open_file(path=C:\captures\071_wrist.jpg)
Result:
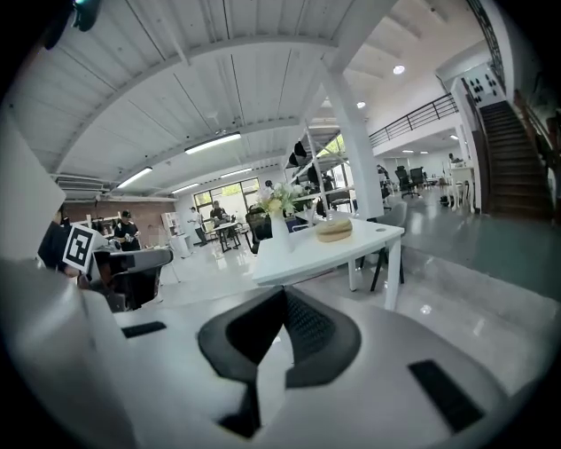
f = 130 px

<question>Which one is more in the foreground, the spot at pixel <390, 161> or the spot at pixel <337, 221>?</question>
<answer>the spot at pixel <337, 221></answer>
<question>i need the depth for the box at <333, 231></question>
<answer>2.3 ft</answer>
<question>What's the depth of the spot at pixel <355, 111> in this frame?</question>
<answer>3.9 ft</answer>
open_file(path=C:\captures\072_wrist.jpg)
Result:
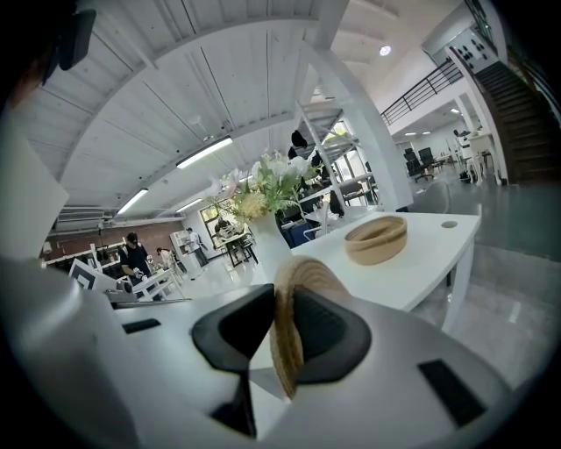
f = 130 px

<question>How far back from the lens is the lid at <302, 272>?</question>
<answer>0.4 ft</answer>
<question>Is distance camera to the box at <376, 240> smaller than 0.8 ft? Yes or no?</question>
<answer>no</answer>
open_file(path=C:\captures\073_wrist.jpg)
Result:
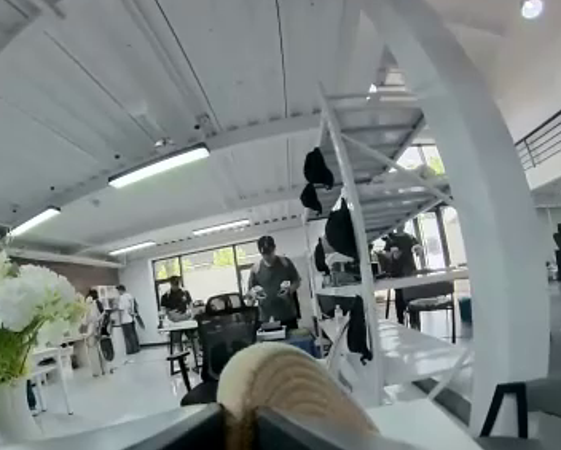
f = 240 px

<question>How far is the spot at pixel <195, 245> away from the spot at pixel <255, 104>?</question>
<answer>10.3 ft</answer>
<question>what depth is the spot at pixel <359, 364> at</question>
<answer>3.7 ft</answer>
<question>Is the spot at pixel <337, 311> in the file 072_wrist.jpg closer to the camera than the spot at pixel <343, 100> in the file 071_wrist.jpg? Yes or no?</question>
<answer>yes</answer>
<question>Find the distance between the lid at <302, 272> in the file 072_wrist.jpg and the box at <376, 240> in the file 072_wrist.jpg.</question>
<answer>1.0 ft</answer>
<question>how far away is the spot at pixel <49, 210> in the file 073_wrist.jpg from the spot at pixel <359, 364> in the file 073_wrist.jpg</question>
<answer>12.3 ft</answer>
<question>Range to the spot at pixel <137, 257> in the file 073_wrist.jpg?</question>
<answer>15.4 ft</answer>
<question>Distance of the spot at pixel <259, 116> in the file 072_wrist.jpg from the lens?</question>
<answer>7.3 ft</answer>
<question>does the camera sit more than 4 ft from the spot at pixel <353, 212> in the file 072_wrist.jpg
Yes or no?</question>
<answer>yes</answer>
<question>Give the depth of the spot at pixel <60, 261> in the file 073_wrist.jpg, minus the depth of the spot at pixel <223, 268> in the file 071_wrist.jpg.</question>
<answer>3.9 ft</answer>
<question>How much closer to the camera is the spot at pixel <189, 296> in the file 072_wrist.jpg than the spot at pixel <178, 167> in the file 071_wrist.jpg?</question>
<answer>3.0 ft</answer>
